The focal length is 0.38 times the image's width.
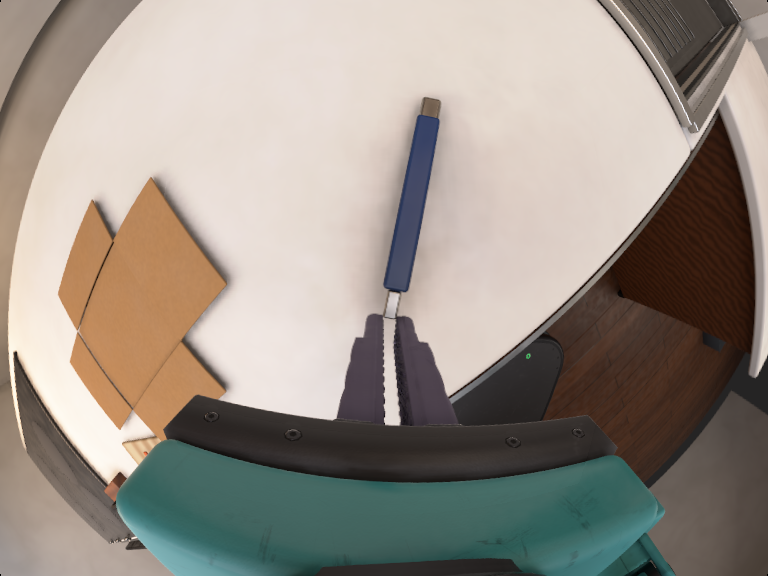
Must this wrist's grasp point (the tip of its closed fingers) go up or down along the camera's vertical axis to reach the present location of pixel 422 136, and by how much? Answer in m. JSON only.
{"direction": "up", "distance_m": 0.141}

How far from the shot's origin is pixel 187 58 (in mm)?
180

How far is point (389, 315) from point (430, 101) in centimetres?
16.7

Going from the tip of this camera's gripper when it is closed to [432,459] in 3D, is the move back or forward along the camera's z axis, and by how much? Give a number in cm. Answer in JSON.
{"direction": "back", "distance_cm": 14.6}

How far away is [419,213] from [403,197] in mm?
16

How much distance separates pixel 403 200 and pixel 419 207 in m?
0.012

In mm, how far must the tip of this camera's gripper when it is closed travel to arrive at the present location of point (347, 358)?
65

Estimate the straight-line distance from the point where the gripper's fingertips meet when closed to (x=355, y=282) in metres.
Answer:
0.052

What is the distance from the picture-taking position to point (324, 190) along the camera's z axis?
8.56 inches

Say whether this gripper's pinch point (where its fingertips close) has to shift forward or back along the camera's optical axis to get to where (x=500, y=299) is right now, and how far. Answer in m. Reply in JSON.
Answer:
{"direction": "forward", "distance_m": 0.033}

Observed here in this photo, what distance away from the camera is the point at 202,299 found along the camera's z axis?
0.227 metres

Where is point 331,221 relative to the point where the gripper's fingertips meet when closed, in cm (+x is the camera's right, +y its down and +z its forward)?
(-4.5, -8.4, 1.7)

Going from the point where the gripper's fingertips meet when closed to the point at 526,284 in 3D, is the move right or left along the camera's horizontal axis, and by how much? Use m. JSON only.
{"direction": "right", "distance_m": 0.124}

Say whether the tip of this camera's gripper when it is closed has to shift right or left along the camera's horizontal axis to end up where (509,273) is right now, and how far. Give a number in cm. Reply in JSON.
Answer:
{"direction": "right", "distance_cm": 10.6}

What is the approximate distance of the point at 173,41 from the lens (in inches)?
6.74

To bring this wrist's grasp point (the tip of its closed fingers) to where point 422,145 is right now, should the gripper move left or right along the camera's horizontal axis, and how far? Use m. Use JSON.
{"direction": "right", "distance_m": 0.025}

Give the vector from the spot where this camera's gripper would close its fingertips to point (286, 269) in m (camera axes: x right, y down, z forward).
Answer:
(-0.085, -0.046, 0.026)

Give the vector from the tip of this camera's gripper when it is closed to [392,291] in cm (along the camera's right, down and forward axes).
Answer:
(0.3, -2.8, -0.8)

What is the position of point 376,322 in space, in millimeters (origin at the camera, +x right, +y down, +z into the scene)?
(-5, 22, 184)

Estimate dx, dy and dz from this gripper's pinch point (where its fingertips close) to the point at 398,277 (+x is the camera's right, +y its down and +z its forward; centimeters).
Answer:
(0.7, -3.8, -1.4)
